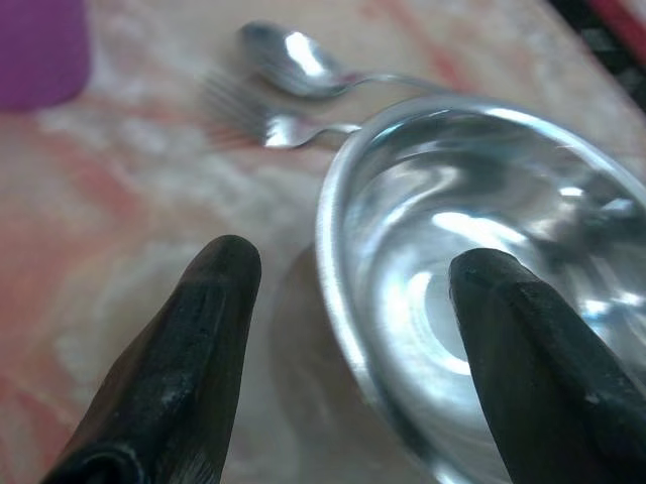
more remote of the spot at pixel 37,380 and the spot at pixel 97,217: The spot at pixel 97,217.
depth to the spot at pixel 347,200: 12.4 centimeters.
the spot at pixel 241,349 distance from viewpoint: 7.9 centimeters.
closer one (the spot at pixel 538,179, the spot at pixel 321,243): The spot at pixel 321,243.
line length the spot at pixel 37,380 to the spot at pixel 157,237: 5.6 centimeters.
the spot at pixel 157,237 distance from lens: 14.8 centimeters.
